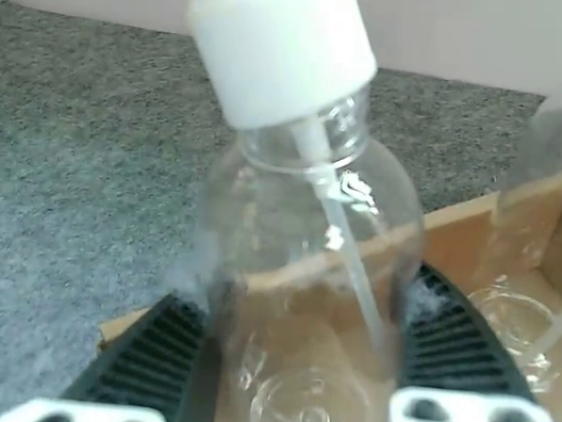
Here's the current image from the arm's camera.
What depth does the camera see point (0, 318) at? 16.8 cm
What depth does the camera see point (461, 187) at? 20.7 cm
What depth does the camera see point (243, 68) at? 5.7 cm
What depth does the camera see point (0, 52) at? 29.0 cm
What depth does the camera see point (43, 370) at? 15.5 cm
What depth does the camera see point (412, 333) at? 9.4 cm
